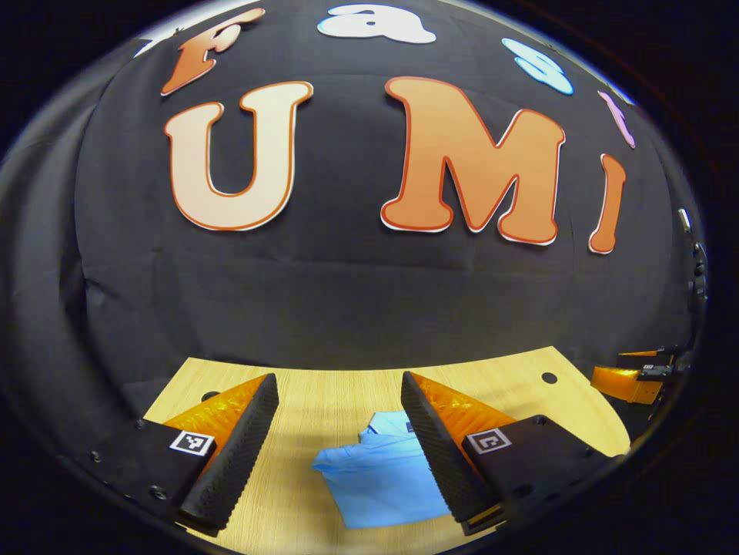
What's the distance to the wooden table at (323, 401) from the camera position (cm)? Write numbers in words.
Forty-eight centimetres
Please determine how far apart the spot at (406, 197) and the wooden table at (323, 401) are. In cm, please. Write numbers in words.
Fifty centimetres
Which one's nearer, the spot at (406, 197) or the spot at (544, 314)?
The spot at (406, 197)
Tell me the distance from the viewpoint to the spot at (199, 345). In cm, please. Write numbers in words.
Fifty centimetres
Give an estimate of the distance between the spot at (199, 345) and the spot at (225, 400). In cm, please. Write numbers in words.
Fifty-five centimetres
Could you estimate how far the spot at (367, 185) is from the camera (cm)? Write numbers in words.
Thirty-eight centimetres
